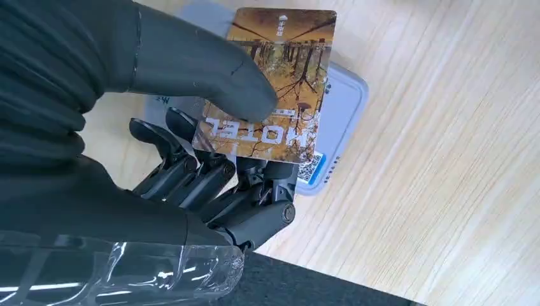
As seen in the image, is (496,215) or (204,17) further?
(496,215)

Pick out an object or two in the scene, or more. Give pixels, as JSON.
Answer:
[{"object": "grey sensor", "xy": [340, 108]}]

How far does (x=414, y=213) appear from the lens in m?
0.237

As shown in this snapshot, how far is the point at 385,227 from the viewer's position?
0.237m

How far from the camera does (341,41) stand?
0.591ft

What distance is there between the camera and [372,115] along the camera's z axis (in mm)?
200

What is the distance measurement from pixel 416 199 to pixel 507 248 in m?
0.131

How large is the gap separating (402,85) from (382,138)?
40mm

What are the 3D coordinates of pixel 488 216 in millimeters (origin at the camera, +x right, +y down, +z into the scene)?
(202, 57, 253)

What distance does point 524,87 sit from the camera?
215mm

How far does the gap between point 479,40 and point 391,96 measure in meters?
0.075

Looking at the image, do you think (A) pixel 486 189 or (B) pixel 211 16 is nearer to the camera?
(B) pixel 211 16

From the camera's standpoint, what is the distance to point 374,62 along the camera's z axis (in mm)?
187

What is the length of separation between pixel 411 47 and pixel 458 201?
14.4 cm

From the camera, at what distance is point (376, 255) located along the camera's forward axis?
246 millimetres

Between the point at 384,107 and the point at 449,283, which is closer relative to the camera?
the point at 384,107

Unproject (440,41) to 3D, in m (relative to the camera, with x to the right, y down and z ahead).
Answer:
(0.118, -0.079, 0.190)

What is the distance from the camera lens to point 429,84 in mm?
199
